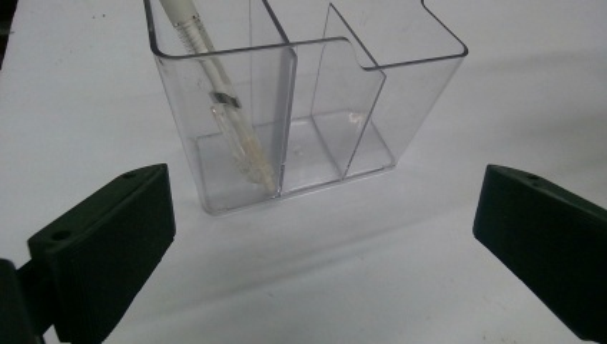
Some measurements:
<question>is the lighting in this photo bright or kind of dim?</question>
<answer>kind of dim</answer>
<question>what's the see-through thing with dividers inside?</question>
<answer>it's a clear plastic desk organizer with compartments.</answer>
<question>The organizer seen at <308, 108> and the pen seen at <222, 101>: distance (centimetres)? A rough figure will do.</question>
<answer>That's roughly 4 cm.</answer>
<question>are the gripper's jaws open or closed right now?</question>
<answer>the jaws are open, with a wide gap between them.</answer>
